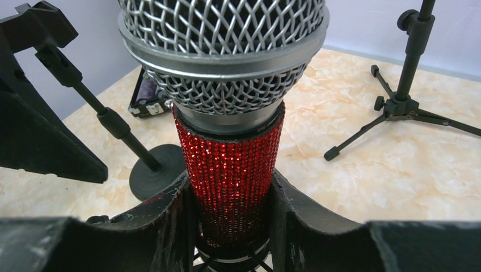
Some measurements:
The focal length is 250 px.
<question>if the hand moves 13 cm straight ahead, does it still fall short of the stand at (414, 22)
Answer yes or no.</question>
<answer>Yes</answer>
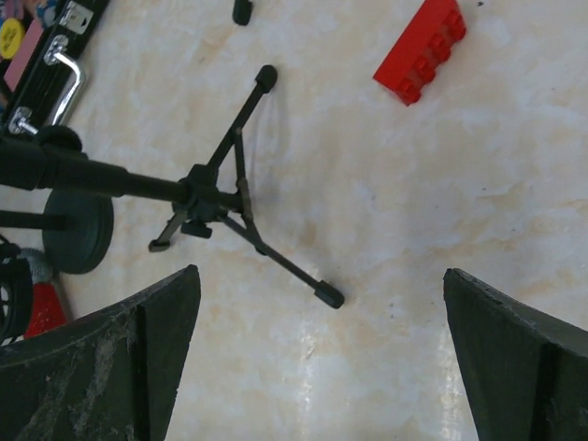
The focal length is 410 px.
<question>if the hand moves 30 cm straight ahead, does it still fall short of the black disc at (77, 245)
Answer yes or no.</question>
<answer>No</answer>
